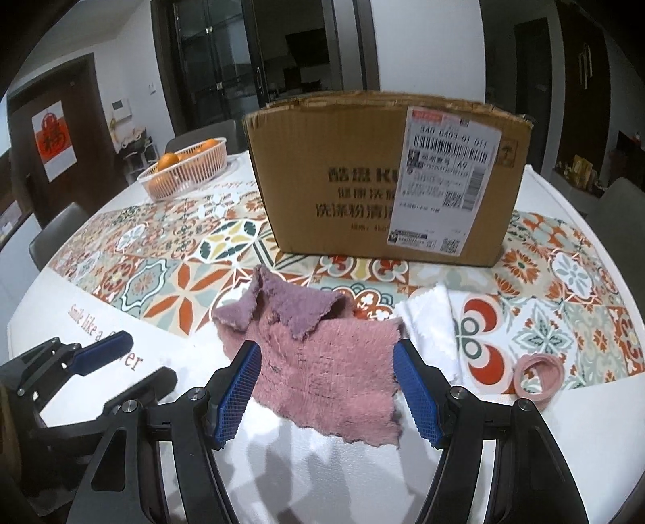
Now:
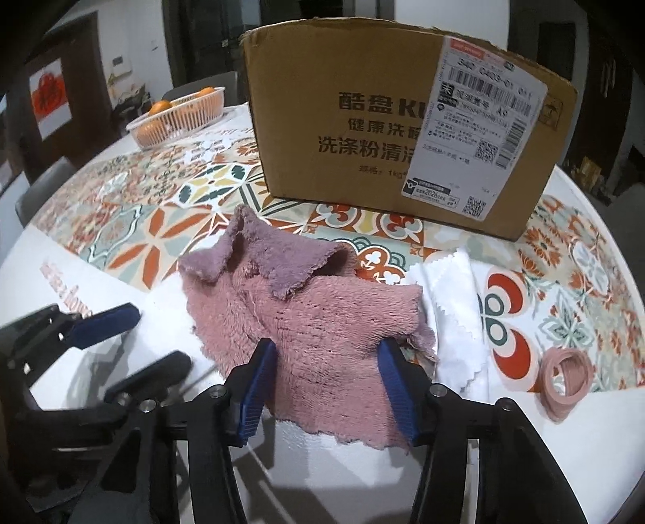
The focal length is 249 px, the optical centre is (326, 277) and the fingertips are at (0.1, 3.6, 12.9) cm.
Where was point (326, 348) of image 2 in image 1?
[334, 372]
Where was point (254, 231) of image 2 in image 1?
[272, 287]
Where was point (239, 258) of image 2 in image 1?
[262, 309]
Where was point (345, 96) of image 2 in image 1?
[333, 171]
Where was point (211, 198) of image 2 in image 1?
[230, 254]
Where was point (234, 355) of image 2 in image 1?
[263, 384]
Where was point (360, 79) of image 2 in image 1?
[343, 155]
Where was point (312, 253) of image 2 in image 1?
[318, 302]
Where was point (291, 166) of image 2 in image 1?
[295, 228]
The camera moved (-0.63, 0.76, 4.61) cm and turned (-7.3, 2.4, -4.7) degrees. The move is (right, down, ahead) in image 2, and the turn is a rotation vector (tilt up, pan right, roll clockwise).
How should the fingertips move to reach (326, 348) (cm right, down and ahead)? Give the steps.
Same point in image 1: (334, 372)
Lens distortion: too large to triangulate
Estimated depth ≈ 11.0 cm
Right of the camera = (x - centre x) × depth / focal length = (326 - 326) × 11.0 / 249 = 0.0 cm
Down from the camera = (y - centre y) × depth / focal length = (348 - 277) × 11.0 / 249 = 3.1 cm
From the fingertips = (right, down, depth) - fingertips = (0.0, 3.1, 11.0) - (0.1, 3.6, 12.9) = (-0.1, -0.5, -1.9) cm
Between the fingers? yes
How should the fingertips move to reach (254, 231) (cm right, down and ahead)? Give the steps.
Same point in image 1: (272, 287)
Lens distortion: too large to triangulate
Estimated depth ≈ 15.1 cm
Right of the camera ≈ -4.5 cm
Down from the camera ≈ -2.9 cm
From the fingertips = (right, down, depth) - fingertips = (-4.5, -2.9, 15.1) - (0.1, 3.6, 12.9) = (-4.6, -6.5, 2.2) cm
Between the fingers? no
